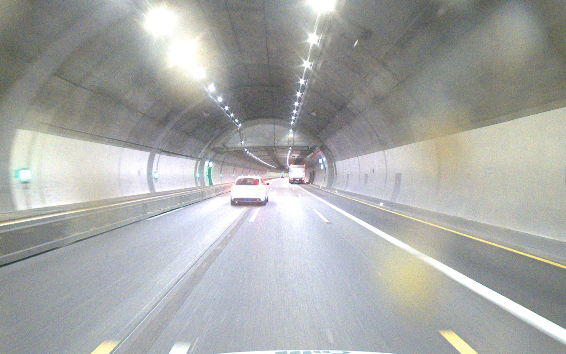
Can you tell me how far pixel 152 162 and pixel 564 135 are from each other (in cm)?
3133

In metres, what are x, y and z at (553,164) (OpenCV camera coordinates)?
(6.68, -0.22, 11.96)

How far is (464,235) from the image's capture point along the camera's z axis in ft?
41.3

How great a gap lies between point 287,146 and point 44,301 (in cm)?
6191

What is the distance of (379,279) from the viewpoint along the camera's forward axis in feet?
23.7

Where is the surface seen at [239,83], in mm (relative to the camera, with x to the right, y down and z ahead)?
(-3633, -6498, 36041)

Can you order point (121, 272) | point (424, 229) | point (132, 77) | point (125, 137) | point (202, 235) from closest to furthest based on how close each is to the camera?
point (121, 272) → point (202, 235) → point (424, 229) → point (132, 77) → point (125, 137)

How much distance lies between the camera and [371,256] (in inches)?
363

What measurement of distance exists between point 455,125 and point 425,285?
12.4 metres

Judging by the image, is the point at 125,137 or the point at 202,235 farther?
the point at 125,137

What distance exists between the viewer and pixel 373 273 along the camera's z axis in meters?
7.55

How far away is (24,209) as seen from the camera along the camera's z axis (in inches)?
714

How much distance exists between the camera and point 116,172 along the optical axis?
96.0 ft

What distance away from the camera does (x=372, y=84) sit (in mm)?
23744

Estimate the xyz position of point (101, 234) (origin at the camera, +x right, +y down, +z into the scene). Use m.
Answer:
(-4.66, 1.44, 11.93)

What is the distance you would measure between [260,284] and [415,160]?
731 inches

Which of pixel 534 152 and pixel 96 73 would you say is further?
pixel 96 73

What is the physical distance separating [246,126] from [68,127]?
1534 inches

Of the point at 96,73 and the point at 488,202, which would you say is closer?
the point at 488,202

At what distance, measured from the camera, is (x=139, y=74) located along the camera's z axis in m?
24.1

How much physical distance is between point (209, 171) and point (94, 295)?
6113 centimetres

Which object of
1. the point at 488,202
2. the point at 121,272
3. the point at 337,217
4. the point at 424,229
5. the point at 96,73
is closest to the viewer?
the point at 121,272

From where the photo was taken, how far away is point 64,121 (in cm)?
2081
